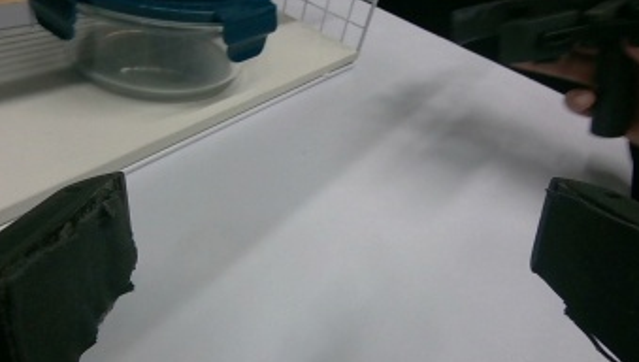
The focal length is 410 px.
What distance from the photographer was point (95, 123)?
23.2 cm

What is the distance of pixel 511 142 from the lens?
0.380m

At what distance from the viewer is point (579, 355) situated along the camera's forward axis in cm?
22.1

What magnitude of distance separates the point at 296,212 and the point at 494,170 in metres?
0.182

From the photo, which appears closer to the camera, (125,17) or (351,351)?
(351,351)

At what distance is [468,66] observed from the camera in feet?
1.621

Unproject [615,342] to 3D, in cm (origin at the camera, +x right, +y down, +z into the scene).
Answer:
(5.2, 2.9, 7.6)

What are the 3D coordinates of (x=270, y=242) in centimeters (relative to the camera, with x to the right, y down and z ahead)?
(-2.7, 3.3, 22.1)

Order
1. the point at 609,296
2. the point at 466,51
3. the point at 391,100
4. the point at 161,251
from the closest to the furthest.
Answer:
the point at 609,296
the point at 161,251
the point at 391,100
the point at 466,51

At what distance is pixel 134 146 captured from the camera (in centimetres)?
22.8

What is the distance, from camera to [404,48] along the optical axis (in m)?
0.485

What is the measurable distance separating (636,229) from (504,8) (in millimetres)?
281

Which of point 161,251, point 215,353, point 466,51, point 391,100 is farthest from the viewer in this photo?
point 466,51

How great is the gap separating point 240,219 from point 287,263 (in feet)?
0.121

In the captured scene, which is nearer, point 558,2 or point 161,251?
point 161,251

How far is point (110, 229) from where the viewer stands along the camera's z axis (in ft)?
0.237

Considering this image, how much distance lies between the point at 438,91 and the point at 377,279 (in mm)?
259

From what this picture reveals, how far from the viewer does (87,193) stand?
0.226 ft

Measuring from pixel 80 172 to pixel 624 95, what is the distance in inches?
14.01

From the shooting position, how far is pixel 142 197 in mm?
219

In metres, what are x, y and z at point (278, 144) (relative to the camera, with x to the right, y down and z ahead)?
(-0.029, -0.026, 0.286)

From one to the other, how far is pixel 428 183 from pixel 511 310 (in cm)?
10.0

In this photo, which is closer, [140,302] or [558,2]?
[140,302]
